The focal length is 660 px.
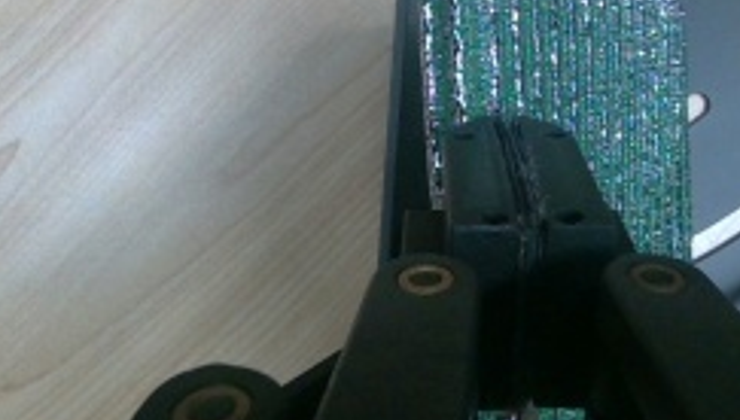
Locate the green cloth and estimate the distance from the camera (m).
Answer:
(558, 62), 0.147 m

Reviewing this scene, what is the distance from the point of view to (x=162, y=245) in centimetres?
21.7

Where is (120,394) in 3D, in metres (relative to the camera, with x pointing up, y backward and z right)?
(-0.057, -0.220, -0.076)

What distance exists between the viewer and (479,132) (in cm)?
11.1

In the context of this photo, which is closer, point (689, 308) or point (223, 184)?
point (689, 308)

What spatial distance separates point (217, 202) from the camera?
0.21 meters

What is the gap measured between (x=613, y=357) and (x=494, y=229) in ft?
0.07

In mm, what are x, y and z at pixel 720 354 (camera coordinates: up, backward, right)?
(-14, -60, 33)

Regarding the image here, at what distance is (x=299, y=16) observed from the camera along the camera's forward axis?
211 mm

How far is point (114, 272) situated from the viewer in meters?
0.22

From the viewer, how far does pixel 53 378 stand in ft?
0.72

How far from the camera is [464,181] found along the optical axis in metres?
0.09

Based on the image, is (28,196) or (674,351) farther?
(28,196)

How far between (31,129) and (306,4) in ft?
0.31

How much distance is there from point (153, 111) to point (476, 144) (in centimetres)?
14.0

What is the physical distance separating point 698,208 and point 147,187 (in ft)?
0.58

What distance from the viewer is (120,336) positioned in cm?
21.9
